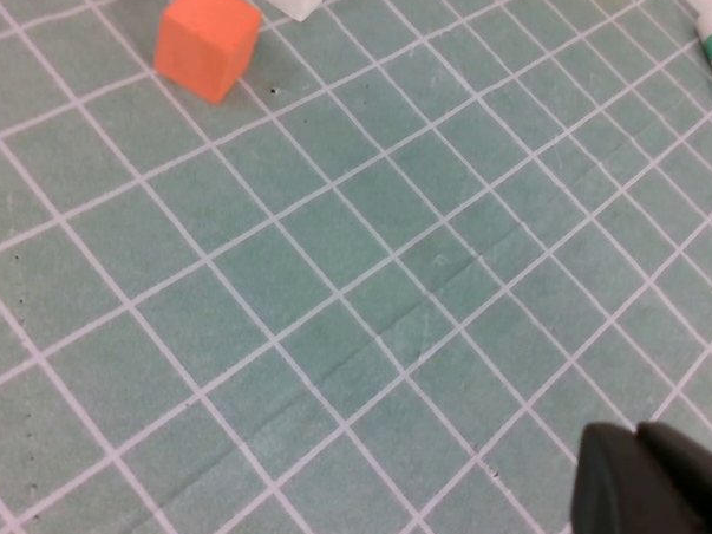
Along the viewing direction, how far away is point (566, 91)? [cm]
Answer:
Approx. 44.1 cm
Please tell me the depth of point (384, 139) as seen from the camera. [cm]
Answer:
Approx. 38.5 cm
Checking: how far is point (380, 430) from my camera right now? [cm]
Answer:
Approx. 30.3 cm
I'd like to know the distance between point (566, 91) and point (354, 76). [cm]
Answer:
Approx. 13.4 cm
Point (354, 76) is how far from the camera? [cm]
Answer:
Approx. 39.9 cm
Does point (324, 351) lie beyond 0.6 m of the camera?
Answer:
Nope
